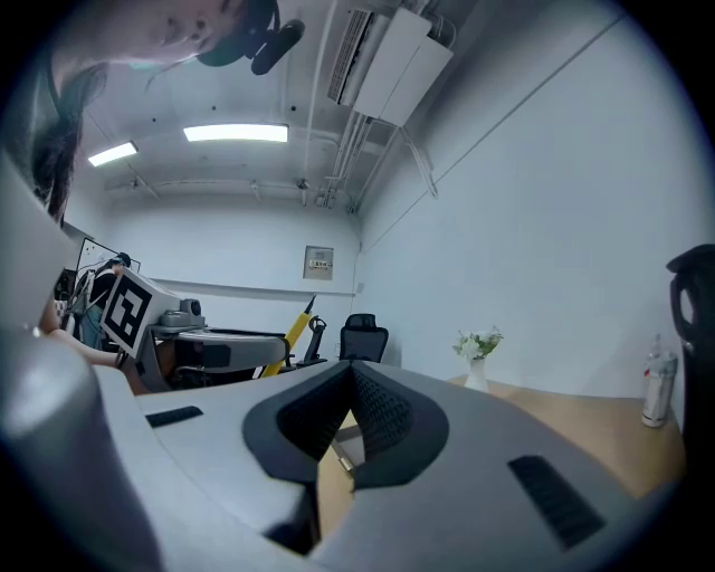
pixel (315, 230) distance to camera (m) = 2.76
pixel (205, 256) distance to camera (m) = 2.12
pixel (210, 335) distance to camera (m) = 0.12
